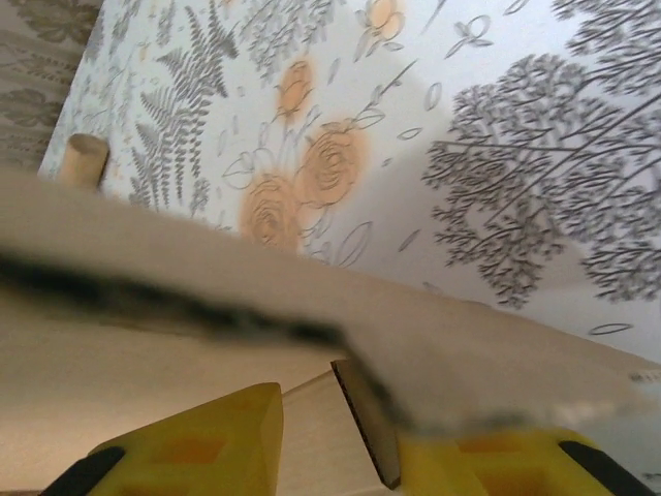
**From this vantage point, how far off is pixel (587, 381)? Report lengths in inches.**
about 3.3 in

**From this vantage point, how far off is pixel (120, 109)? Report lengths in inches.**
about 11.9 in

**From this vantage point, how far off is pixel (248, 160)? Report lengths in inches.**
about 7.1 in

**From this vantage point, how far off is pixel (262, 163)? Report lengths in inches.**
about 6.8 in

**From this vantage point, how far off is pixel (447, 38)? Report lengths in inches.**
about 4.4 in

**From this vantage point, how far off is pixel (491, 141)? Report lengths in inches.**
about 4.1 in

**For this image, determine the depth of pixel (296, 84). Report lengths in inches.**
about 6.2 in

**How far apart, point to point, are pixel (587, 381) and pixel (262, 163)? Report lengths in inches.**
about 5.5 in

